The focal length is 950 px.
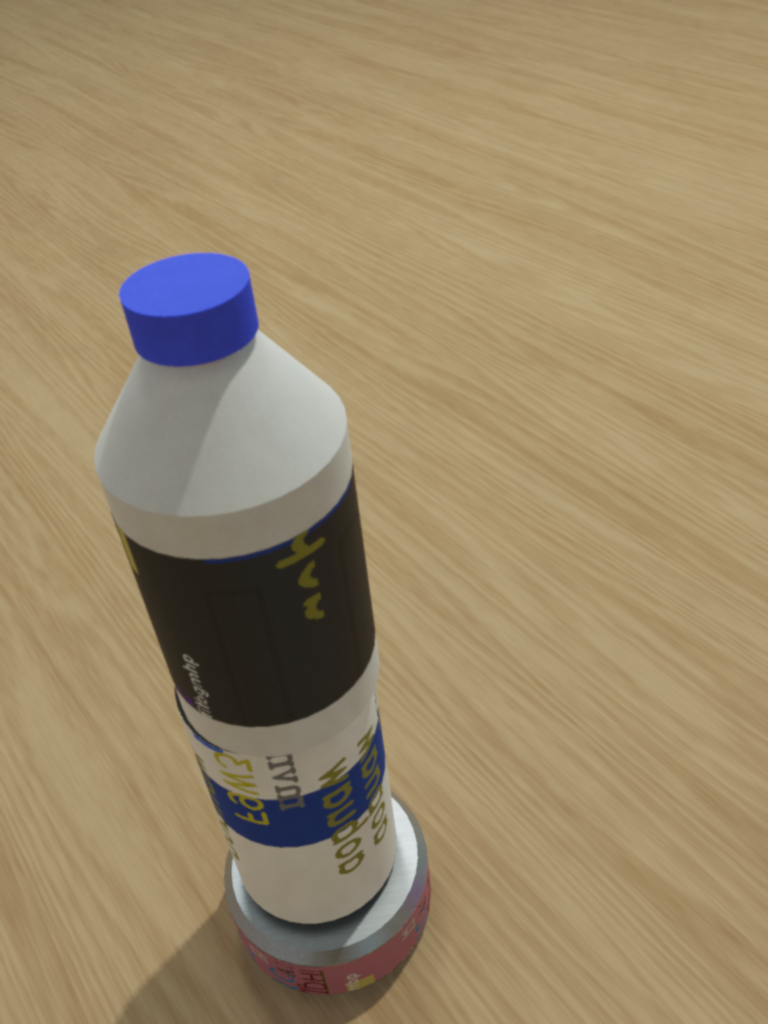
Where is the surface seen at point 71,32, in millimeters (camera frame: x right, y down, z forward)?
(-521, -800, 1577)

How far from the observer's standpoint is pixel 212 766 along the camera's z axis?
1.006ft

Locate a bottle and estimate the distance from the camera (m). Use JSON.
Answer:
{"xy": [238, 514], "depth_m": 0.222}

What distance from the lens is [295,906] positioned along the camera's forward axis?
35.7cm

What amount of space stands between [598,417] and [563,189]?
0.387 meters

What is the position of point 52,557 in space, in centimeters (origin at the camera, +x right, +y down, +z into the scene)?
(-20.9, 2.9, 59.7)

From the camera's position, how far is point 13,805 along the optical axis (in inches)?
18.22

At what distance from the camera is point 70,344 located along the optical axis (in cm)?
79.6

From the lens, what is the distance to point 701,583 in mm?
534

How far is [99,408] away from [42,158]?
1.893ft

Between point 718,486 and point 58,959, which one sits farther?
point 718,486

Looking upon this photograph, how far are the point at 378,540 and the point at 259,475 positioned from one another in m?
0.363

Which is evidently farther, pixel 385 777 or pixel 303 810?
pixel 385 777

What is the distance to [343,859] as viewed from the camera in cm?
34.1

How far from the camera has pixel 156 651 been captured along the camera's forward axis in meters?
0.530

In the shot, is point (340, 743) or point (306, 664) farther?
point (340, 743)

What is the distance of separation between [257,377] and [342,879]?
0.210 metres

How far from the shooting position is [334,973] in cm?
36.6
